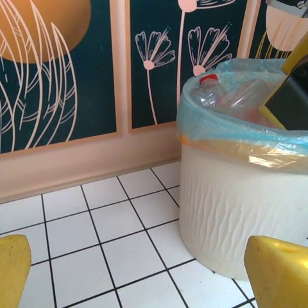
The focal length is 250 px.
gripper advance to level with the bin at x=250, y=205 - 0.22 m
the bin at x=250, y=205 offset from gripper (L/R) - 0.16 m to the right
